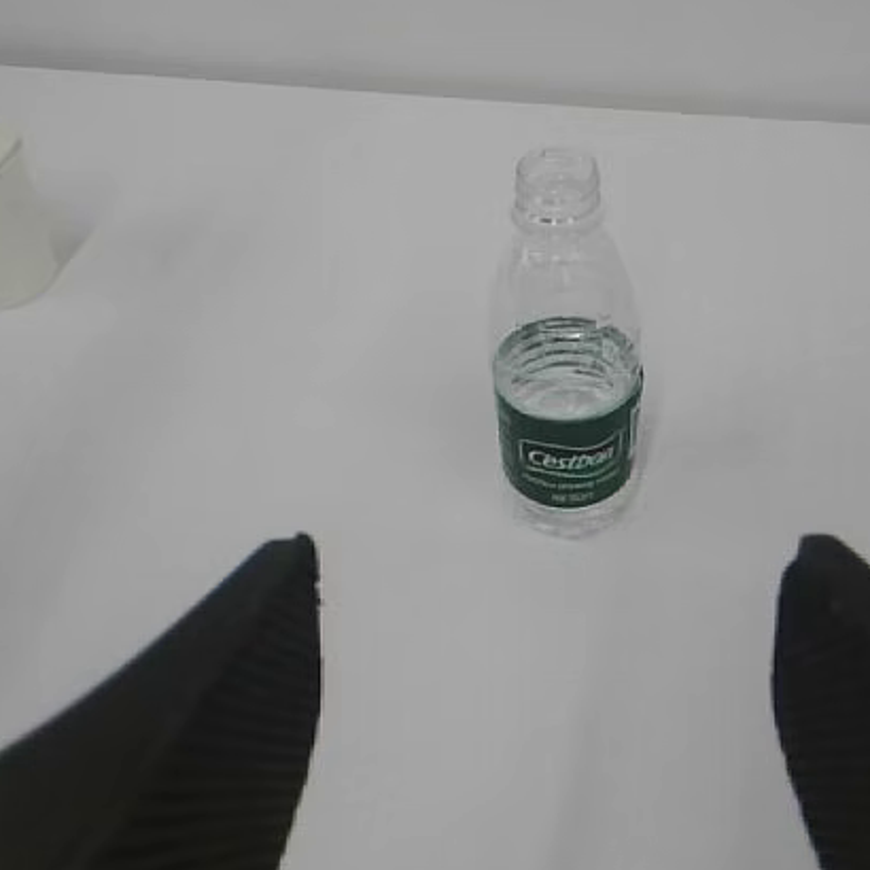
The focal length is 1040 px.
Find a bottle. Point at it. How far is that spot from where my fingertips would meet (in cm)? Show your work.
Where the fingertips would meet: at (540, 575), depth ≈ 12.1 cm
Bottle: at (567, 321), depth ≈ 38.1 cm
Ahead = object depth - fingertip depth = 38.1 - 12.1 = 26.0 cm
Right of the fingertips ≈ 0.8 cm
Down from the fingertips ≈ -3.8 cm
Straight-line distance = √(ahead² + right² + down²) = √(26.0² + 0.8² + (-3.8)²) = 26.3 cm
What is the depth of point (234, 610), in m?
0.098
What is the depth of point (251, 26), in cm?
74.3
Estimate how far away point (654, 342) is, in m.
0.537
